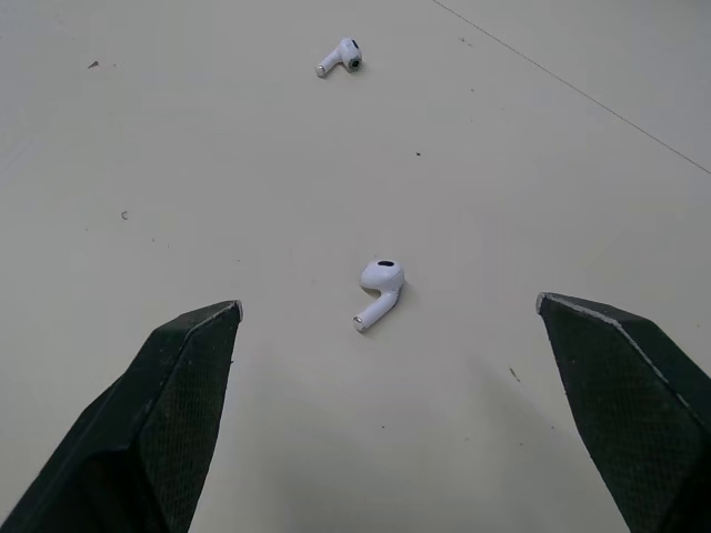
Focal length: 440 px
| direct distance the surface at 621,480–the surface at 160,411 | 7.5 centimeters. |
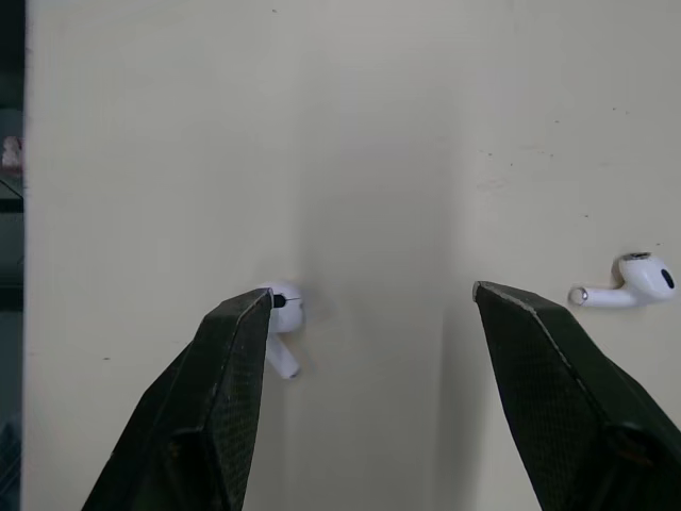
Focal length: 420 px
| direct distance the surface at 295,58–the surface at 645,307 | 12.6 centimeters. |
